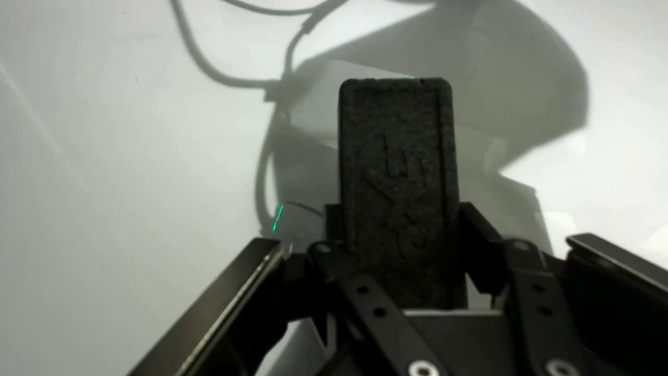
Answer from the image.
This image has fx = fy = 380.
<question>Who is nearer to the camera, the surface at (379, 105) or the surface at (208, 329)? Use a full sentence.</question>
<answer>Checking the surface at (379, 105) against the surface at (208, 329), the one with less depth is the surface at (208, 329).</answer>
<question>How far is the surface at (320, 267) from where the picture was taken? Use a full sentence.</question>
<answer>Relative to the camera, the surface at (320, 267) sits at a depth of 11.2cm.</answer>
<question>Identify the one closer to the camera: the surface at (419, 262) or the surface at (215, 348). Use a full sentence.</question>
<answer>Of the surface at (419, 262) and the surface at (215, 348), nearest the camera position is the surface at (215, 348).</answer>
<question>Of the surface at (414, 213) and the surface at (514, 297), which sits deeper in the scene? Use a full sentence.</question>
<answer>In this photo, of the surface at (414, 213) and the surface at (514, 297), the more distant one is the surface at (414, 213).</answer>
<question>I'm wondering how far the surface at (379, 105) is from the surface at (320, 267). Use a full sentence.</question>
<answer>The direct distance between the surface at (320, 267) and the surface at (379, 105) works out to 8.3cm.</answer>
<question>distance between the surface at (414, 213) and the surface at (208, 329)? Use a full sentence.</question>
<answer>The vector from the surface at (414, 213) to the surface at (208, 329) has a length of 9.4cm.</answer>
